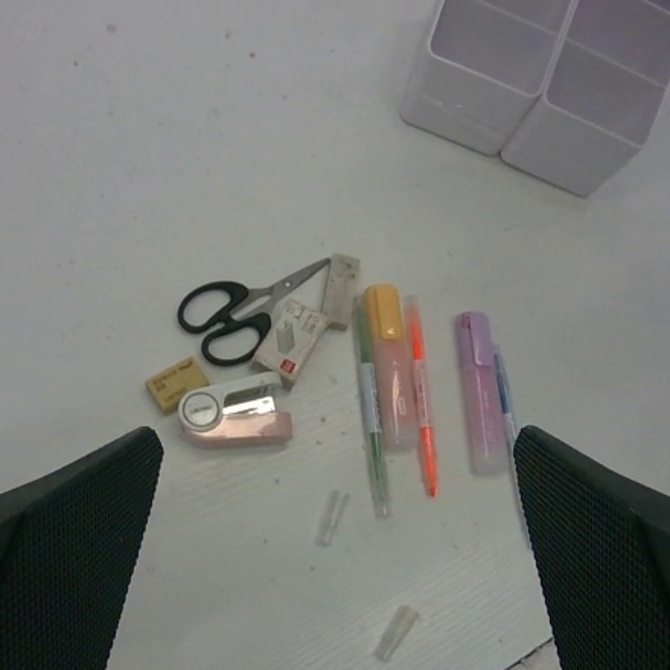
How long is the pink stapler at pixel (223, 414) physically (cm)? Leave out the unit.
5.5
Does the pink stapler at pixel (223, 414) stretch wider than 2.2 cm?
Yes.
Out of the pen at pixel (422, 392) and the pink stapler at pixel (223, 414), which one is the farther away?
pen
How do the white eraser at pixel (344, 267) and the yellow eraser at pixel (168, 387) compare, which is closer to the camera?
yellow eraser
